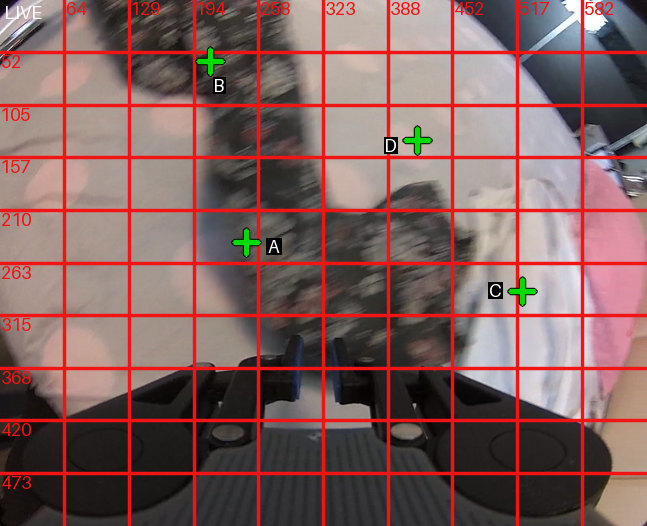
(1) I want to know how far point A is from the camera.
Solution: About 21.8 centimeters from the camera.
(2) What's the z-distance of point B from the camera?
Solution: 25.0 centimeters.
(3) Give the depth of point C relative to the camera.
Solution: Depth: 29.2 centimeters.
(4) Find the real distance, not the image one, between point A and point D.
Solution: Best guess: 29.8 centimeters.
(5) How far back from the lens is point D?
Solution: The camera is 38.0 centimeters from point D.
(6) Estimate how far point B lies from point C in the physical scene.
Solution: About 42.9 centimeters, straight-line.
